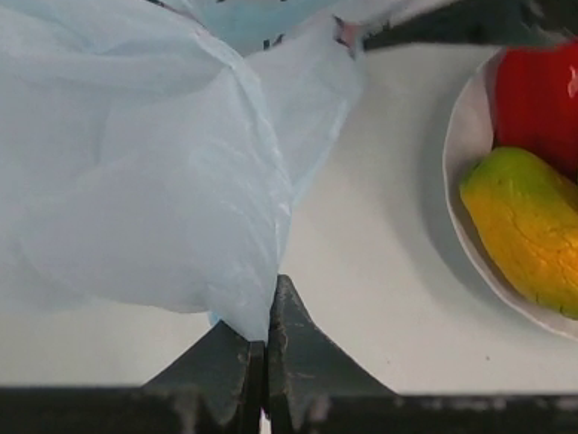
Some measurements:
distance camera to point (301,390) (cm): 7.8
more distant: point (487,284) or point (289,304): point (487,284)
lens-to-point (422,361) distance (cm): 37.4
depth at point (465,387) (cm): 37.5
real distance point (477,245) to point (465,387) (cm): 9.6
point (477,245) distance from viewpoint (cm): 35.0
